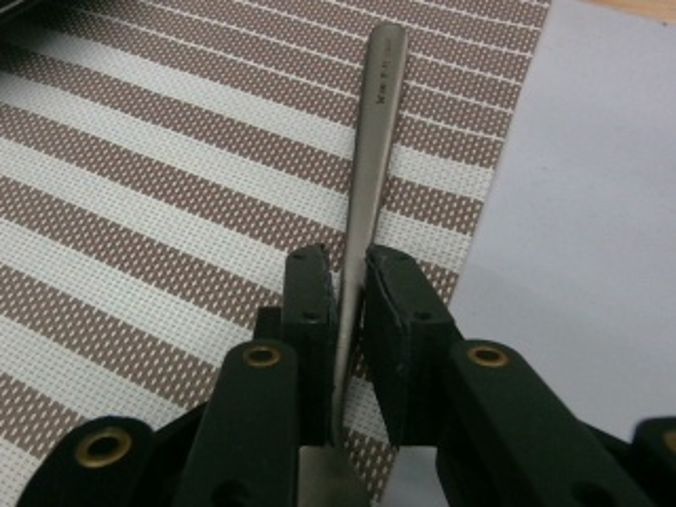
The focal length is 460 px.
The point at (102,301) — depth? 110 millimeters from the camera.
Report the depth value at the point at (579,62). About 154 millimeters.
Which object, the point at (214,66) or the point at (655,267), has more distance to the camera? The more distant is the point at (214,66).
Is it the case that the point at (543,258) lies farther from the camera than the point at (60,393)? Yes
